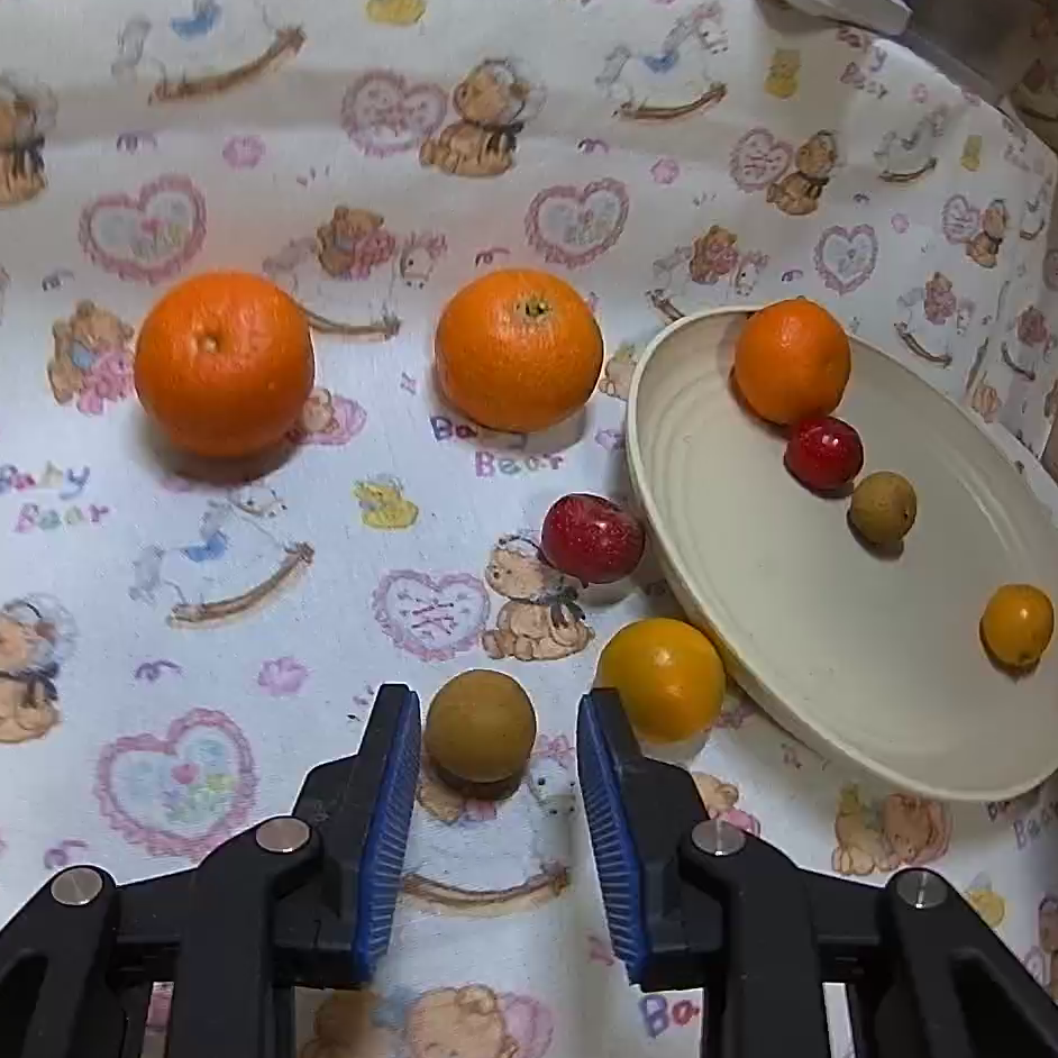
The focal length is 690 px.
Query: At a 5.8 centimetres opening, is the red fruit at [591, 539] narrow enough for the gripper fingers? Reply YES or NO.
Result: YES
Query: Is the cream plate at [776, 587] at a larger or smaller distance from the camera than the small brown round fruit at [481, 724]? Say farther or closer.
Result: Farther
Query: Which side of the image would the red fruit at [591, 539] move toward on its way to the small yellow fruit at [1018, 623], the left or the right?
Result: Right
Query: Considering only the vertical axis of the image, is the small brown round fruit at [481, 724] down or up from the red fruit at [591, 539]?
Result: Down
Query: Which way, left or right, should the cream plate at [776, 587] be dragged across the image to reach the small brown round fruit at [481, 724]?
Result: Left
